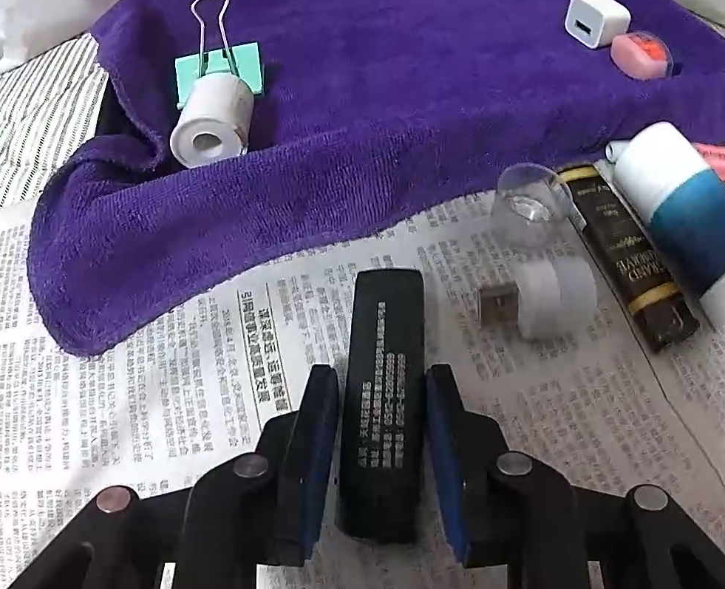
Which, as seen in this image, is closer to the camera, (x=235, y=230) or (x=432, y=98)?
(x=235, y=230)

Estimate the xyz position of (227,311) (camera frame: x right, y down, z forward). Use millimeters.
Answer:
(-44, 6, 144)

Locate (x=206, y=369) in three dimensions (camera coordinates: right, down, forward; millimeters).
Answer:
(-48, 24, 134)

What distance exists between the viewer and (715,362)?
0.12m

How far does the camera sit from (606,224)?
0.14 m

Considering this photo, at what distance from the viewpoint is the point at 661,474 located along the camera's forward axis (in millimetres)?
105

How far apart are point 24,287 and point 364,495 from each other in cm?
15.5

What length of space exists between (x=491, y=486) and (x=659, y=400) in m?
0.08

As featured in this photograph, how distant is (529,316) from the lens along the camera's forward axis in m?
0.13

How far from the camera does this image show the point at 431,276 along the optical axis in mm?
147

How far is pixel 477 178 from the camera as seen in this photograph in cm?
15.1

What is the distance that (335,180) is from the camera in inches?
5.35

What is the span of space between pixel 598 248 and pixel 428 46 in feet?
0.46

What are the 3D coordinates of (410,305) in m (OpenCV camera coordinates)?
(0.014, 0.003, 0.129)

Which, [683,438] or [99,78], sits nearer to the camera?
[683,438]

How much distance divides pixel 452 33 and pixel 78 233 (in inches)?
8.19

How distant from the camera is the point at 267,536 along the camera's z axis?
0.226 ft

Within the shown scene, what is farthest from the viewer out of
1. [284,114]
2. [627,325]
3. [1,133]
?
[1,133]

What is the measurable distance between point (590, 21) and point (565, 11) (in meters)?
0.05

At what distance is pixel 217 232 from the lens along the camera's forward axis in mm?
136

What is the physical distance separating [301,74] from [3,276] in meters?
0.17

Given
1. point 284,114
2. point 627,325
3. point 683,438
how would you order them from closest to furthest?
point 683,438 < point 627,325 < point 284,114

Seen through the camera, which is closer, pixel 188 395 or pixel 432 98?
pixel 188 395
